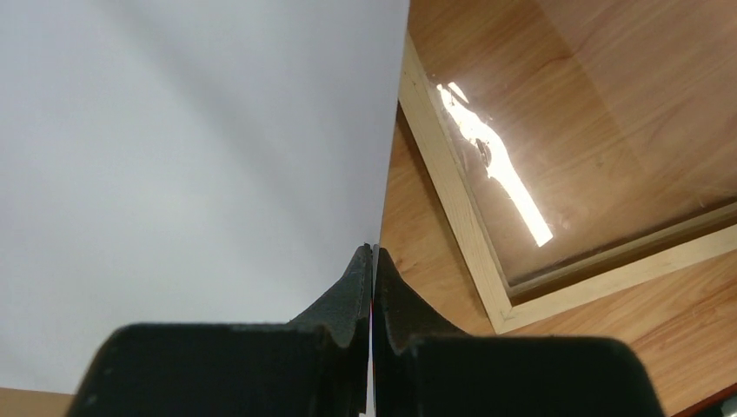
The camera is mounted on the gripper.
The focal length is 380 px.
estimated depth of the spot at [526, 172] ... 22 centimeters
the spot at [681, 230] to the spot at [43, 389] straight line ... 43 centimeters
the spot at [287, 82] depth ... 20 centimeters
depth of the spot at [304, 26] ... 20 centimeters
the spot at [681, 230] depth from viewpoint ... 22 centimeters
